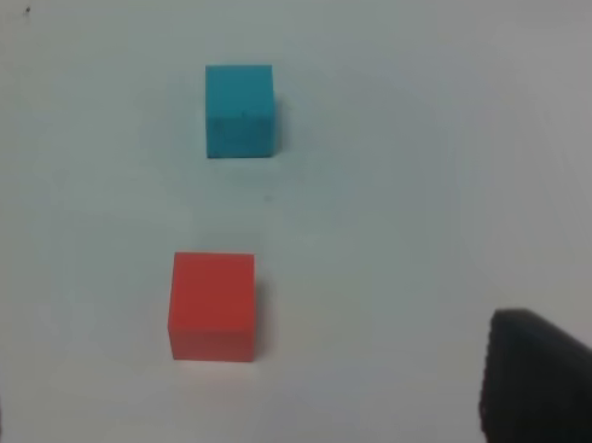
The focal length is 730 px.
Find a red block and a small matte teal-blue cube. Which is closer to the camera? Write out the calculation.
Red block: at (212, 315), depth ≈ 32.2 cm
Small matte teal-blue cube: at (238, 89), depth ≈ 40.3 cm
Comparison: 32.2 < 40.3
Answer: red block
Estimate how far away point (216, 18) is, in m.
0.493
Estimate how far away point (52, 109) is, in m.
0.446
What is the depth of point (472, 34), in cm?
47.7
